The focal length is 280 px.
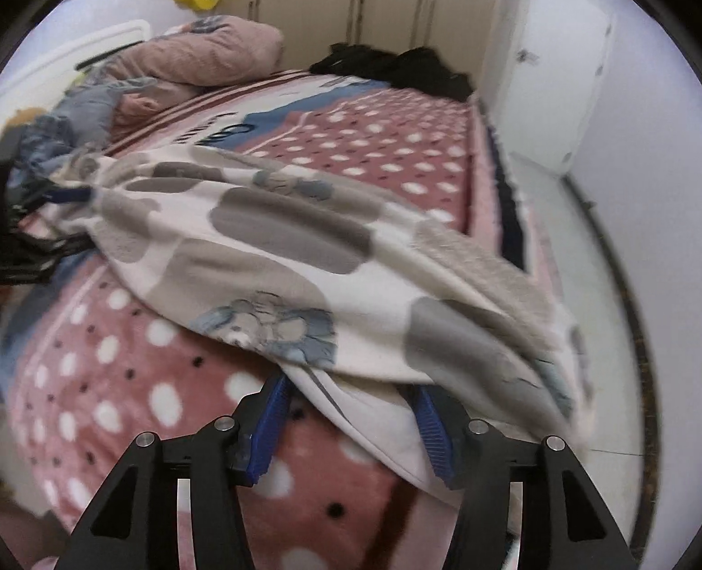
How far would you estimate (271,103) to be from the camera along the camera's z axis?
1.581 feet

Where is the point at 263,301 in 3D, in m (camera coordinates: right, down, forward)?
(-0.042, 0.008, 0.128)

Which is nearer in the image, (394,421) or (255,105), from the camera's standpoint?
(394,421)

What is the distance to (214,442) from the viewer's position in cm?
6.3

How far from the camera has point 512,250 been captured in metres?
0.210

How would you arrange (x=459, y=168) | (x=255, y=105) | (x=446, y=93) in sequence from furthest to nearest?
1. (x=446, y=93)
2. (x=255, y=105)
3. (x=459, y=168)

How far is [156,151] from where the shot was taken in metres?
0.243

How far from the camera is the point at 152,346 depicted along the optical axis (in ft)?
0.400

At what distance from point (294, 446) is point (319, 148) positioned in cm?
29.9

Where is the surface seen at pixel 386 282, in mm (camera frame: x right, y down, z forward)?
(17, -1, 137)

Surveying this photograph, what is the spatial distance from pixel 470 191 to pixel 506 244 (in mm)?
77

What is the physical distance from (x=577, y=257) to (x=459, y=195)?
1.410 metres

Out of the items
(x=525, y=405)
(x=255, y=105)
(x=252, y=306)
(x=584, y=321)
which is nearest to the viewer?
(x=525, y=405)

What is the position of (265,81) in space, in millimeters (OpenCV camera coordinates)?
(-291, -708, 741)

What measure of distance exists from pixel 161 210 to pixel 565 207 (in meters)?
2.241

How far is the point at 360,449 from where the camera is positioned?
9.7 centimetres

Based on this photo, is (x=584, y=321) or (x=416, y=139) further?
(x=584, y=321)

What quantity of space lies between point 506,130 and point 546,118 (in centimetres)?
42.8

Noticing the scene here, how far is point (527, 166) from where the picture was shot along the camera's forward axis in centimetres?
192.3

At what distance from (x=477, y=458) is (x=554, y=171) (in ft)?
9.615

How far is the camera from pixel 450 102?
0.635 metres

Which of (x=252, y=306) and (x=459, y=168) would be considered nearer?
(x=252, y=306)

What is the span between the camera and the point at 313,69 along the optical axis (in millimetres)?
891
